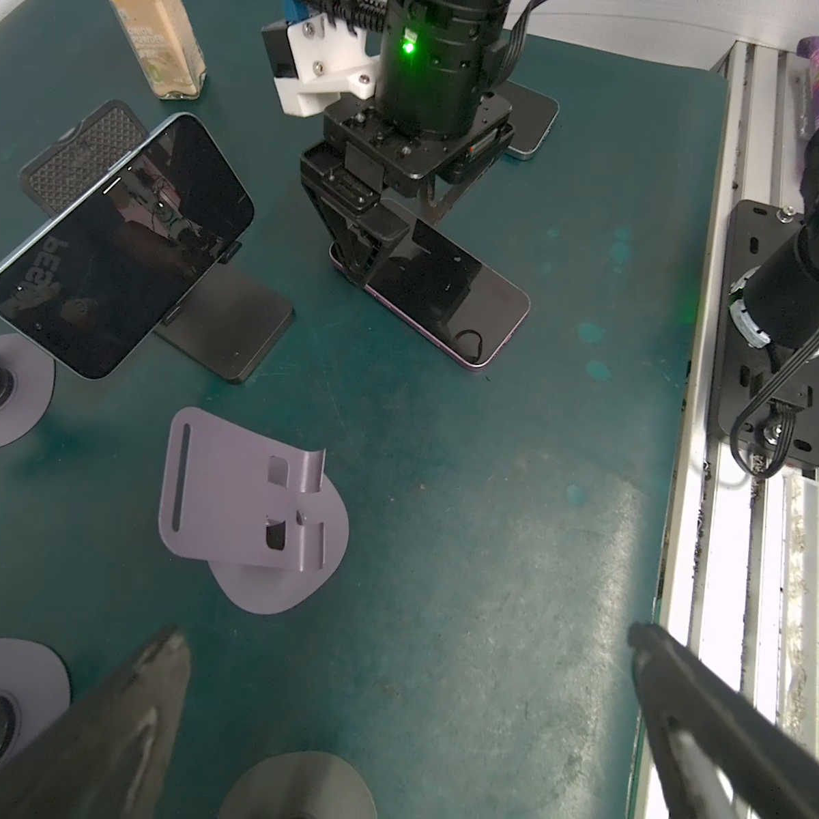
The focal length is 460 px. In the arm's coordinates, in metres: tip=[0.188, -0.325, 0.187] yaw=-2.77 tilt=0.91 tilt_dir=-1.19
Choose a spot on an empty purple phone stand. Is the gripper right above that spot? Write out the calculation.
Empty purple phone stand: pixel (242, 510)
Going straight down, the gripper lands at: (405, 637)
Gap right in the picture ≈ -0.072 m
Gap up in the picture ≈ 0.049 m
Picture right, in the arm's axes = (cos(yaw), sin(yaw)) = (cos(-2.77), sin(-2.77)) = (-0.932, -0.363)
Picture up, in the arm's axes = (-sin(yaw), cos(yaw)) = (0.363, -0.932)
Move = gap right × picture right + gap up × picture up = -0.072 × (-0.932, -0.363) + 0.049 × (0.363, -0.932) = (0.085, -0.020) m
Target = tip + move = (0.188, -0.325) + (0.085, -0.020) = (0.273, -0.345) m
Distance to move = √(0.085² + (-0.020)²) = 0.087 m
Lined up (within 0.02 m)? 0.087 ≥ 0.02, so no
